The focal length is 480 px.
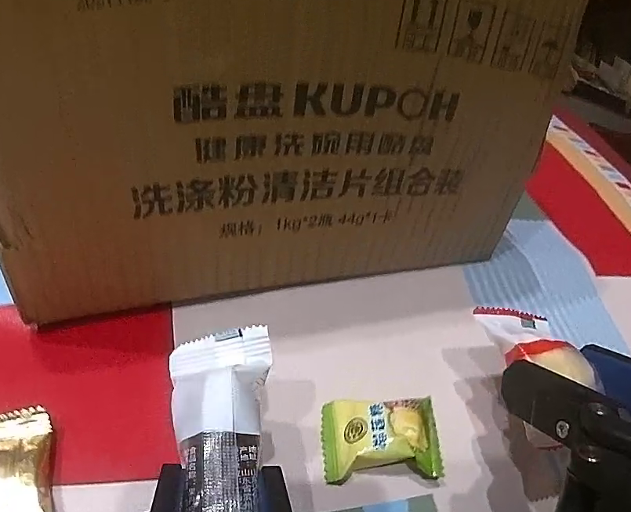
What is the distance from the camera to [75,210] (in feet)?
0.478

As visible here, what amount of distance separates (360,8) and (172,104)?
0.065 meters

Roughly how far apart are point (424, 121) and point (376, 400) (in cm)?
10.7

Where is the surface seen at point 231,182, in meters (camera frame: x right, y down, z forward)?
(-0.028, -0.026, 0.163)

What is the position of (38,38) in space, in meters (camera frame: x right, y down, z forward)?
(-0.069, -0.063, 0.106)

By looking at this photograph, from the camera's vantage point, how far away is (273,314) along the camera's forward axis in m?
0.203

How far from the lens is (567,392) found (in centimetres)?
12.4

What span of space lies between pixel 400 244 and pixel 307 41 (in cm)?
10.6

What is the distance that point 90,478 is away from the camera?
135 mm

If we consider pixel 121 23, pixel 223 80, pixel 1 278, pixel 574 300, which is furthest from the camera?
pixel 574 300

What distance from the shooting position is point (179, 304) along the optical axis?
19.9 centimetres

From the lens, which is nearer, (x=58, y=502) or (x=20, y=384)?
(x=58, y=502)

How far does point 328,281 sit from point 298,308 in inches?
0.94

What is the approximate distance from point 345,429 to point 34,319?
12.8cm

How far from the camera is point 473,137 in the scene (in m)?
0.187

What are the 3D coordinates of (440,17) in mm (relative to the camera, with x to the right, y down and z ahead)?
(45, -82, 146)

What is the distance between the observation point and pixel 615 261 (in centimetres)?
29.8

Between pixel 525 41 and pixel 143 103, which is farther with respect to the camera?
pixel 525 41

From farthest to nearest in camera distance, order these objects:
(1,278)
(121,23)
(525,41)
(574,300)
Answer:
(574,300) > (1,278) > (525,41) > (121,23)

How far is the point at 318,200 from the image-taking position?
0.183 metres

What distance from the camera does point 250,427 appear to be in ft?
0.374

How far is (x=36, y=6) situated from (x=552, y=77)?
18.7 centimetres

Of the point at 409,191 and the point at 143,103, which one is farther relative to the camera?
the point at 409,191
